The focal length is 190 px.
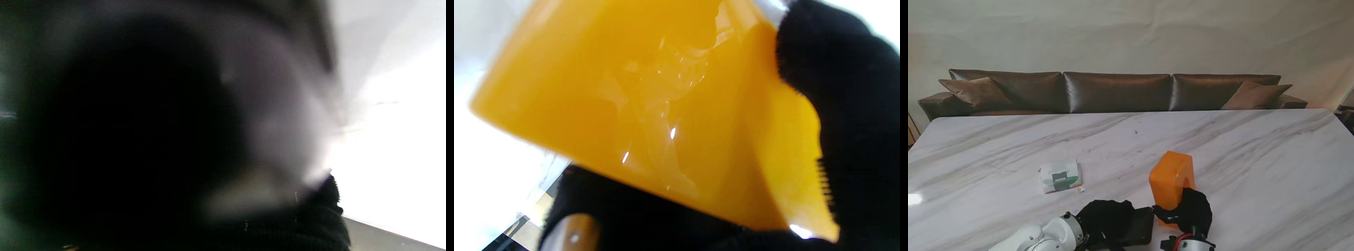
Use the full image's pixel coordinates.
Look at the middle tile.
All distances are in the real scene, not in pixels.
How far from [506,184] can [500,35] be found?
311 mm

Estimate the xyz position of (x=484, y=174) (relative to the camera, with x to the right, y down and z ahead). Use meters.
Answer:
(-0.239, 0.060, 0.233)

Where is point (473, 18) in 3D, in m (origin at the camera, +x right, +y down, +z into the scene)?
(-0.109, -0.058, 0.100)

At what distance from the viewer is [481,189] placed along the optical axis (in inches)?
10.10

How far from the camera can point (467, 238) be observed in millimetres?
355

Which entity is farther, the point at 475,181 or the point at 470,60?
the point at 475,181

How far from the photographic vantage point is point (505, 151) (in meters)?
0.236

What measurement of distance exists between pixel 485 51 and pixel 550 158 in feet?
1.182

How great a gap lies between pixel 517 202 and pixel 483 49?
509mm

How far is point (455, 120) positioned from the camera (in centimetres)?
14.0

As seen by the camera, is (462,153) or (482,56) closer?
(482,56)

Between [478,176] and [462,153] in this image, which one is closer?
[462,153]

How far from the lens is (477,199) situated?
269 mm

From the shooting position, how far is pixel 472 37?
10.7 cm

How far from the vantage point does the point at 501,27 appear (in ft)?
0.382

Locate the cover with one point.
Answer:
[648,115]

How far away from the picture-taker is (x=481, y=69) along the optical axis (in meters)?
0.127

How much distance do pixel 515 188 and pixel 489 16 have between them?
0.397 m
